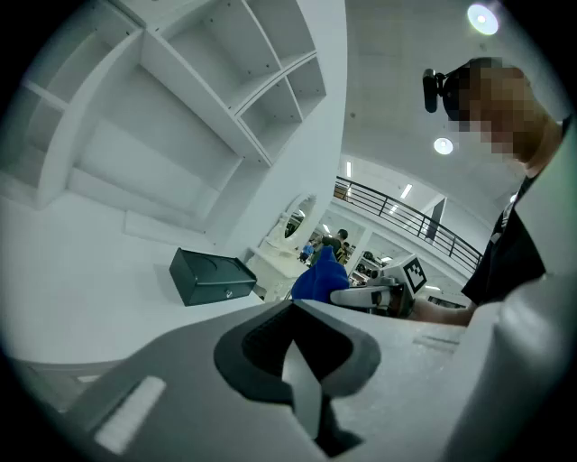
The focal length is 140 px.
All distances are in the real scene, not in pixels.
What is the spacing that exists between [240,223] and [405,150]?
5291 mm

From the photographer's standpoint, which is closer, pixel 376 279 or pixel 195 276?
pixel 376 279

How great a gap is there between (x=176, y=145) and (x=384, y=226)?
418.5 centimetres

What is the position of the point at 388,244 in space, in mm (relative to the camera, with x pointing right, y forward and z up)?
(2840, 3415, -377)

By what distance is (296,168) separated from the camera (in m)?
1.160

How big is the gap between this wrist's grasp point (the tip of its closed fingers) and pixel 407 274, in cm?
19.8

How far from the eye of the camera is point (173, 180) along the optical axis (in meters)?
0.501

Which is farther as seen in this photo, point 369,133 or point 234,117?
point 369,133

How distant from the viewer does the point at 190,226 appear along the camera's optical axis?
647mm

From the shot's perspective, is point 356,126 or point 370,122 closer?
point 370,122

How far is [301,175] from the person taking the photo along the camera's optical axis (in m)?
1.280

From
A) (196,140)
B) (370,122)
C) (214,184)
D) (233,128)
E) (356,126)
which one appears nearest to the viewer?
(233,128)

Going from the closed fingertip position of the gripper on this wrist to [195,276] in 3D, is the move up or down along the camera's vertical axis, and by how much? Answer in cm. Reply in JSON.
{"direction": "down", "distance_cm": 4.8}

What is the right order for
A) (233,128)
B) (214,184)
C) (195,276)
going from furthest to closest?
(214,184), (233,128), (195,276)

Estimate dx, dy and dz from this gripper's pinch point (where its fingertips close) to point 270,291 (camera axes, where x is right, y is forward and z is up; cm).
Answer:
(-16.8, 94.6, -43.9)

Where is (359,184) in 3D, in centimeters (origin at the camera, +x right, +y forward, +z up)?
(231.0, 409.0, 157.4)

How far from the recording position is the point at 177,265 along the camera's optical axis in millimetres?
299

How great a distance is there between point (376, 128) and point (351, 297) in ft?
17.421

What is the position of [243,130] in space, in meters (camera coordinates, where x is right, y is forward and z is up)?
(-0.169, 0.421, 0.377)

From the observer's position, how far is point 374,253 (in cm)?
382.8

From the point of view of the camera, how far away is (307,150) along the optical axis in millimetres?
1144

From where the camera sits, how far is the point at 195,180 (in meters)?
0.590

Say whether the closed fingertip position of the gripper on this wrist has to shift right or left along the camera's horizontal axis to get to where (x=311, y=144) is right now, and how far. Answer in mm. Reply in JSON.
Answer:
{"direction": "right", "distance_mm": 198}

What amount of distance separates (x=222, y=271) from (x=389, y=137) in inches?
211.95

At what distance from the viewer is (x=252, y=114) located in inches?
23.31

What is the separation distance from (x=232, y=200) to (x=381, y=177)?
17.882 ft

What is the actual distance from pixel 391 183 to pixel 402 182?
39.5 cm
